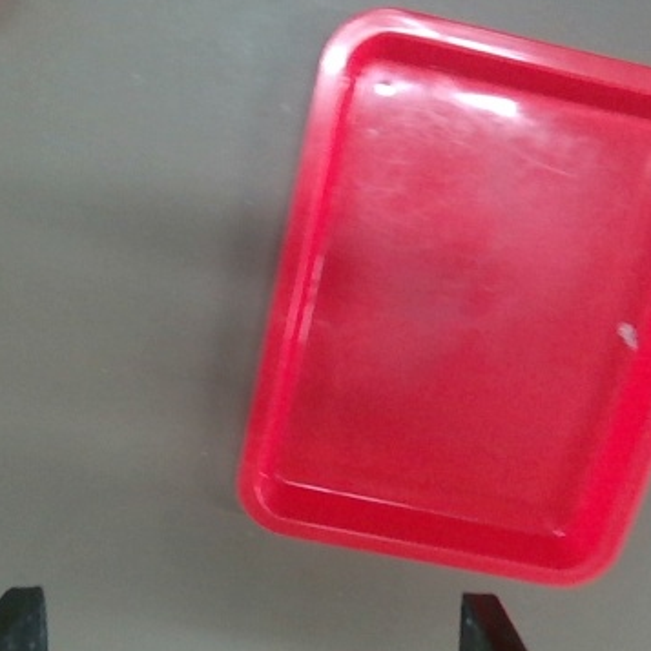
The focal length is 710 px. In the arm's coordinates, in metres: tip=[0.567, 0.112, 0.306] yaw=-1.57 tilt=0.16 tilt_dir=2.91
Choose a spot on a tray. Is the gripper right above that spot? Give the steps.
Tray: pixel (504, 296)
Where the gripper would land: (302, 318)
Gap right in the picture ~ 0.130 m
Gap up in the picture ~ 0.012 m
Picture right, in the arm's axes = (cos(yaw), sin(yaw)) = (cos(-1.57), sin(-1.57)) = (0.001, -1.000)
Picture up, in the arm's axes = (-sin(yaw), cos(yaw)) = (1.000, 0.001)
Move = gap right * picture right + gap up * picture up = 0.130 * (0.001, -1.000) + 0.012 * (1.000, 0.001) = (0.012, -0.130) m
Target = tip + move = (0.567, 0.112) + (0.012, -0.130) = (0.579, -0.018) m
Distance to move = sqrt(0.012**2 + (-0.130)**2) = 0.131 m
Lined up (within 0.02 m)? 0.131 >= 0.02, so no
